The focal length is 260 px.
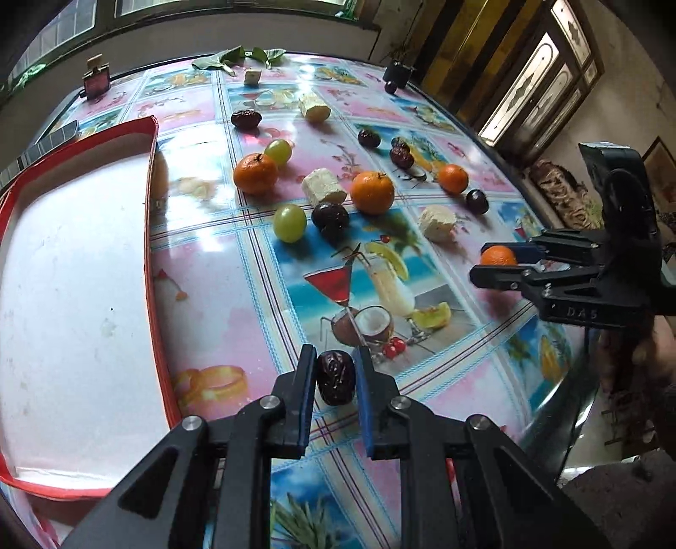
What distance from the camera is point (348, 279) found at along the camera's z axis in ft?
0.566

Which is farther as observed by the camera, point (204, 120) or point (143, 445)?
point (204, 120)

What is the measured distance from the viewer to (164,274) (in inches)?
5.42

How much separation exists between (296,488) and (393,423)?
0.078 meters

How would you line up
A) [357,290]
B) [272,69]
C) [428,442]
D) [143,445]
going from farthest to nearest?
[272,69]
[357,290]
[143,445]
[428,442]

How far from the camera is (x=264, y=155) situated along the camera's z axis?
0.566ft

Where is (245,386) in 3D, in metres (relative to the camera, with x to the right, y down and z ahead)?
(-0.047, 0.053, 0.124)

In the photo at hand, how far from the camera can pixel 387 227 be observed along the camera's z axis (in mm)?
207

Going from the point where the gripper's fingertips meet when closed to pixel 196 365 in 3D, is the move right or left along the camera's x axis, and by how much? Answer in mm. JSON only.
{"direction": "left", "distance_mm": 74}

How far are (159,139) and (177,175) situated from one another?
7.7cm

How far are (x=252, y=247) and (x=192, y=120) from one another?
20.1 centimetres

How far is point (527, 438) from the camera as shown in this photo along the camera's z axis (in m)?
0.142

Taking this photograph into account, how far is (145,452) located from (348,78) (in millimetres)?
593

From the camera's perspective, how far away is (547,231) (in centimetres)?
17.7

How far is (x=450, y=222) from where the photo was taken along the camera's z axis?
202 millimetres

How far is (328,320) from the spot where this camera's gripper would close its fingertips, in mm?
28

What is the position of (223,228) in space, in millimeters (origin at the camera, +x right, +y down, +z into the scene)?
(-77, -39, 165)

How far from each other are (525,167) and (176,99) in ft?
13.401

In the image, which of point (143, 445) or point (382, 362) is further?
point (382, 362)

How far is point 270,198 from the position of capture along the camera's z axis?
0.618 feet

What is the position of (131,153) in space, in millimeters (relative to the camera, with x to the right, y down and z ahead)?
(-199, -129, 171)

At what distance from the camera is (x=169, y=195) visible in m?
0.165

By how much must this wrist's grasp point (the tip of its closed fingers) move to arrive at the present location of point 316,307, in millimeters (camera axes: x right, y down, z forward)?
(-11, -22, 26)

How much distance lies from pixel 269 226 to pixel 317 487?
16.6cm

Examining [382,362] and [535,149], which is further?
[535,149]

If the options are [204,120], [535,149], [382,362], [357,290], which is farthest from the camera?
[535,149]

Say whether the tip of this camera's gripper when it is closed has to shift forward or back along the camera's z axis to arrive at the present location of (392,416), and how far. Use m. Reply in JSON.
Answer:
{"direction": "back", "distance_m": 0.058}
